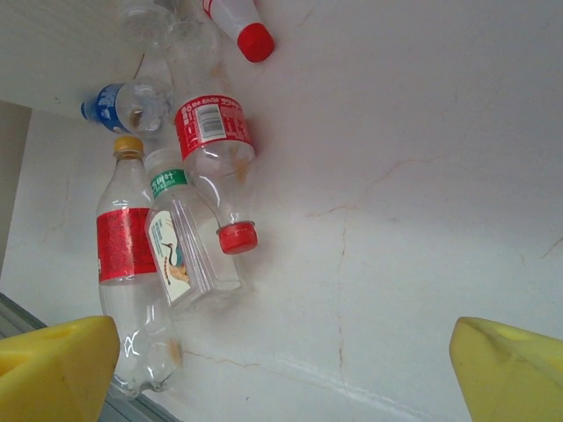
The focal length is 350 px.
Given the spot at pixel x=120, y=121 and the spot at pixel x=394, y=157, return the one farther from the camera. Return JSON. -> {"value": "spot at pixel x=120, y=121"}
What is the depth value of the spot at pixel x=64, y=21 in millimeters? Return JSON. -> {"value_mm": 353}
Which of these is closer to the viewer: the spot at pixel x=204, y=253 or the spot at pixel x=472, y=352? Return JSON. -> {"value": "spot at pixel x=472, y=352"}
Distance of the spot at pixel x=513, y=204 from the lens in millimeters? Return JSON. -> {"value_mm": 204}
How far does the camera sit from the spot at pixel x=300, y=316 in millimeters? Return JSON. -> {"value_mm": 275}
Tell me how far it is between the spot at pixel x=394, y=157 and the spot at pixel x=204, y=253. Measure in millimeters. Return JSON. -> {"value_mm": 162}
